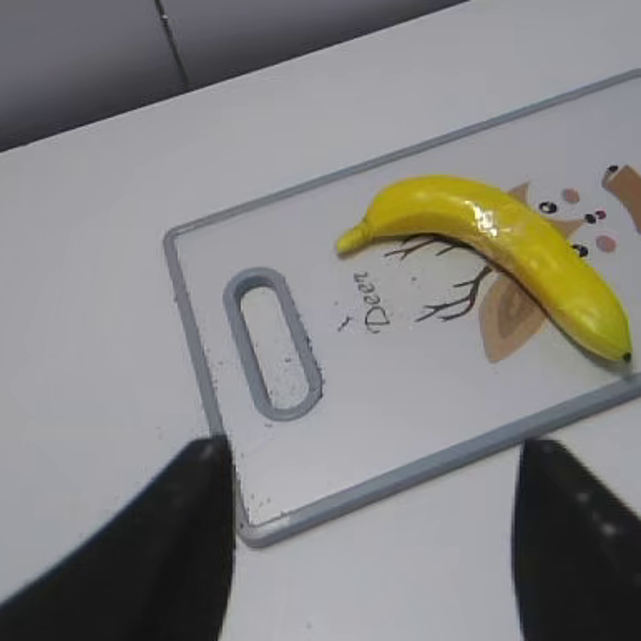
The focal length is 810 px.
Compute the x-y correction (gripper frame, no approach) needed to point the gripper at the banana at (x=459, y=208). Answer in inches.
Go 2.2 inches right and 2.2 inches down.

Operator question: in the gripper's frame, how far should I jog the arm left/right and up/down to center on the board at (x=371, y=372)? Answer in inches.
You'd move 0.1 inches right and 5.4 inches down.

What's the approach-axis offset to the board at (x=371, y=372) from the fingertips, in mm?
313 millimeters in the pointing direction.

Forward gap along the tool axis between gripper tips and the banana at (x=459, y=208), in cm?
Still 36.8 centimeters.

